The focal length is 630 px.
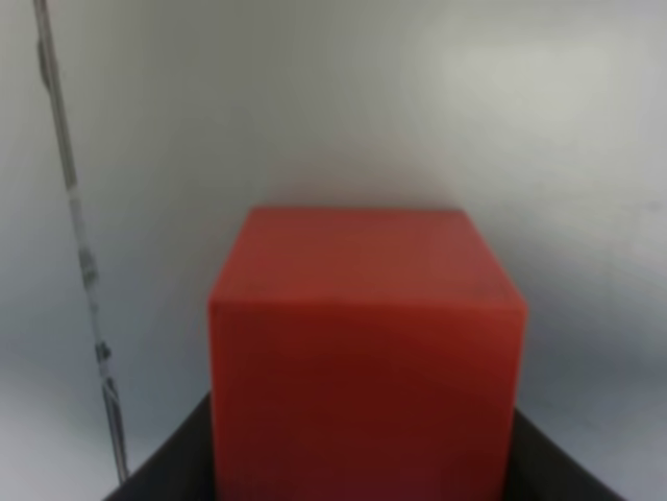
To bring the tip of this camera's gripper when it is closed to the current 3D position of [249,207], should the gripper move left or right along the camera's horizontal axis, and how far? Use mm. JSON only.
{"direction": "left", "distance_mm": 20}

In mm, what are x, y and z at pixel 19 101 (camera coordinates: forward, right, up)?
(111, -56, 27)

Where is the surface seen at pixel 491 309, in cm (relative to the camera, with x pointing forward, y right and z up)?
(7.7, 1.9, -0.7)

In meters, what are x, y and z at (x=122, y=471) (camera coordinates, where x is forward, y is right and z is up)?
(0.140, -0.048, -0.047)

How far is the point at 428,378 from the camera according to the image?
0.080 metres

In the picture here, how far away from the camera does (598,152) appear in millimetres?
112

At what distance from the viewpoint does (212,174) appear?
0.115 m

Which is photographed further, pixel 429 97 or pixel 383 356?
pixel 429 97

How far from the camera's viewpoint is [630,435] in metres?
0.133

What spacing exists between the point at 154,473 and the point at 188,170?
0.056 m

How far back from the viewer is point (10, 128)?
113 millimetres

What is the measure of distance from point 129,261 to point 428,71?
0.066 metres

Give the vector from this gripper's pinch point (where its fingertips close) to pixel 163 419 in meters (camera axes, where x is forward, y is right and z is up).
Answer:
(0.011, -0.041, -0.005)

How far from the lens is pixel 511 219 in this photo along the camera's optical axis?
11.7cm

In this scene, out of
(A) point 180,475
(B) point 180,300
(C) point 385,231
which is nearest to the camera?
(A) point 180,475

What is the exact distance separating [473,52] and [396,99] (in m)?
0.015

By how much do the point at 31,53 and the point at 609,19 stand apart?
97 millimetres

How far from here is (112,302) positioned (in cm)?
12.5

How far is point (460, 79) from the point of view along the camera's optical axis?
0.108 meters

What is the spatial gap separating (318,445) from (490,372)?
0.024 meters

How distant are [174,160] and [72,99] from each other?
0.78 inches

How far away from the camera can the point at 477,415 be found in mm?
82

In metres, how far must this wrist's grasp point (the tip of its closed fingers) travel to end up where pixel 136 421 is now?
0.048

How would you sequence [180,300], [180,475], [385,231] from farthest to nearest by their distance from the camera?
1. [180,300]
2. [385,231]
3. [180,475]

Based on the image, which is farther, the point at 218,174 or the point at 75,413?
the point at 75,413

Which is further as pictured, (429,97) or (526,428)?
(429,97)
